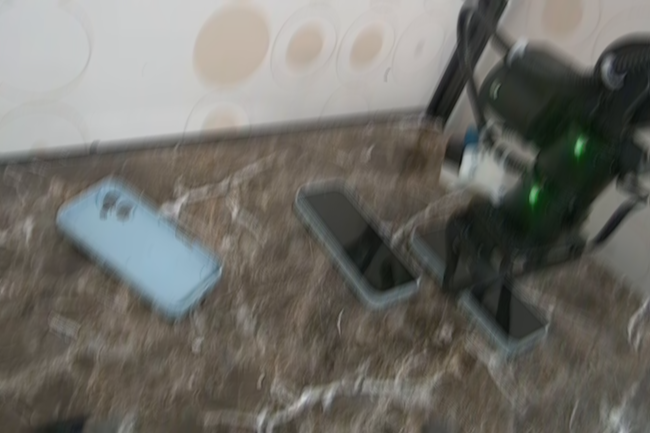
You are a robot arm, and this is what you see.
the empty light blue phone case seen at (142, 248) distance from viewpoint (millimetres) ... 477
